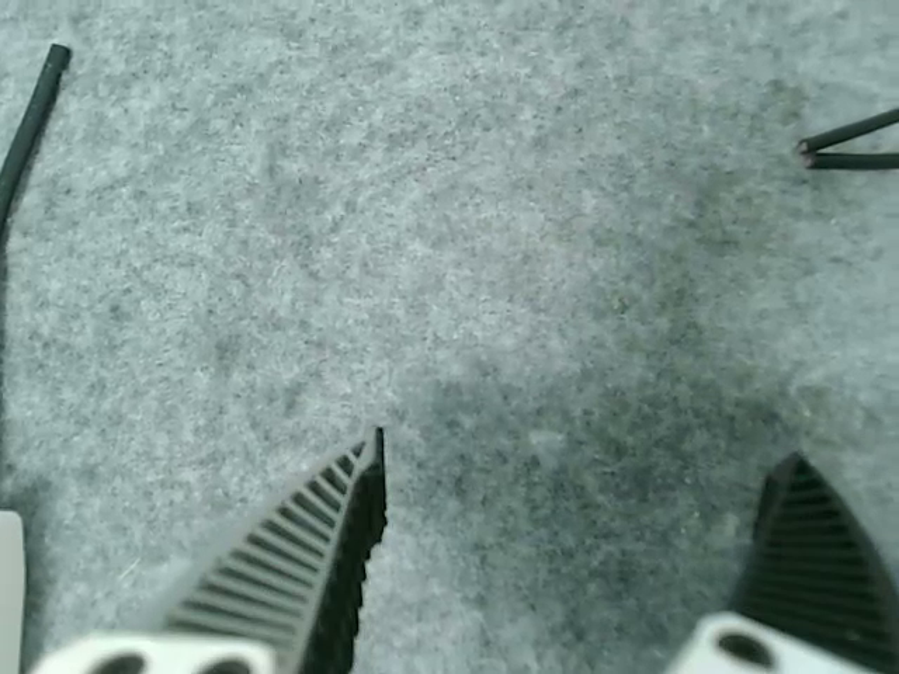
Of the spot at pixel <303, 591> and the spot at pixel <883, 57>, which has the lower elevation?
spot at pixel <883, 57>
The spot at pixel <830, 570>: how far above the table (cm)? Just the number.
5.9
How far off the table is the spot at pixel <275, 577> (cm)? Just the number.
6.8
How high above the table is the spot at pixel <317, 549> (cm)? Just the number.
6.3
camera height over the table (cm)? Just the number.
15.7
